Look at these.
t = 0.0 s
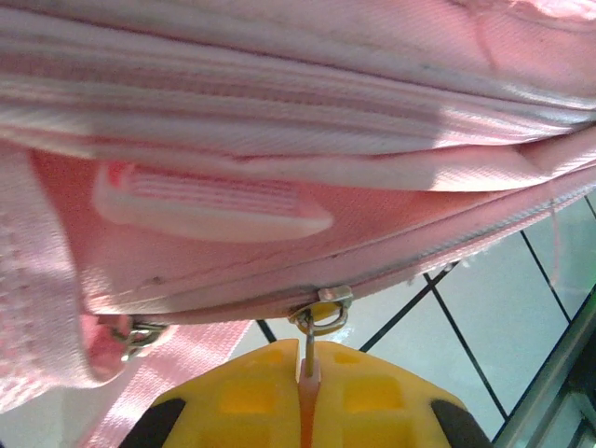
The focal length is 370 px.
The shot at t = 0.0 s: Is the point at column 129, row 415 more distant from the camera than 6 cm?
yes
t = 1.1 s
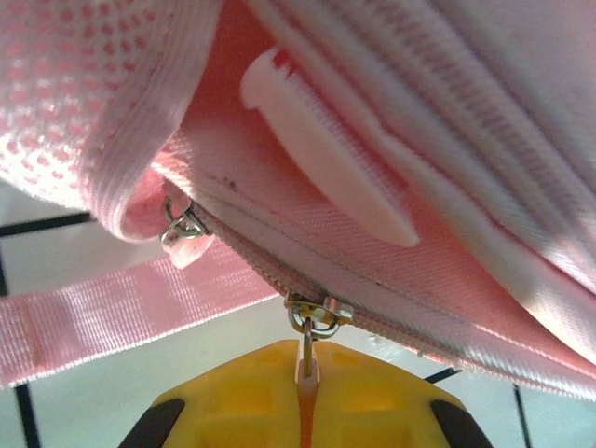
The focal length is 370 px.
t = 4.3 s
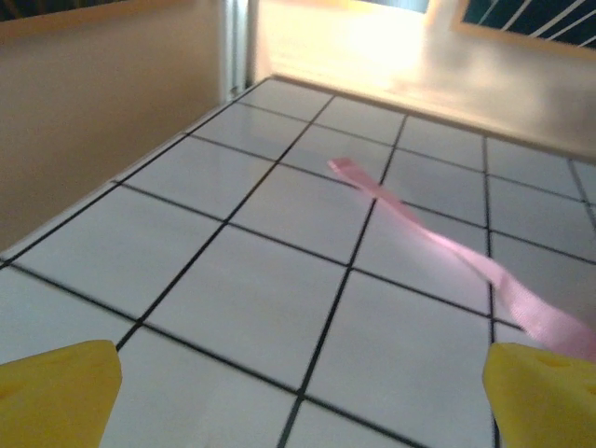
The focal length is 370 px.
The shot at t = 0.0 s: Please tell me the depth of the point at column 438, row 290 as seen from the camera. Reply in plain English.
The camera is separated from the point at column 438, row 290 by 22.2 cm.
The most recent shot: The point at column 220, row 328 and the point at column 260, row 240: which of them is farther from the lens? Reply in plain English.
Of the point at column 220, row 328 and the point at column 260, row 240, the one with the larger depth is the point at column 260, row 240.
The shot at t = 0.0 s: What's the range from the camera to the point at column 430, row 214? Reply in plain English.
The camera is separated from the point at column 430, row 214 by 7.5 cm.
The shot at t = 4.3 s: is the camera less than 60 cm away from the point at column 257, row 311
yes
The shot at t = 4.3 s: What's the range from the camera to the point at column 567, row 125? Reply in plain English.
The range from the camera to the point at column 567, row 125 is 44.4 cm.
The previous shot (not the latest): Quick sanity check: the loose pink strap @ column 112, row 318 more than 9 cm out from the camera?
yes
